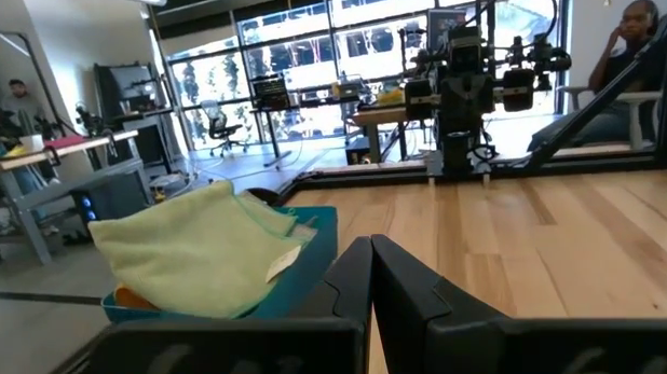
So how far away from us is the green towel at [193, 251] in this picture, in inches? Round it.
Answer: About 16 in
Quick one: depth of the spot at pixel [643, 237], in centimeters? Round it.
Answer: About 43 cm
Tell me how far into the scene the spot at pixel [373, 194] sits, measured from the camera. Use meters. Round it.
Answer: About 0.73 m
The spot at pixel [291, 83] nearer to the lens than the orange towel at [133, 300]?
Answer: No
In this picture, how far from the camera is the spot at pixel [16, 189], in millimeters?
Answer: About 2638 mm
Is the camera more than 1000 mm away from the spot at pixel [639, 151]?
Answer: No
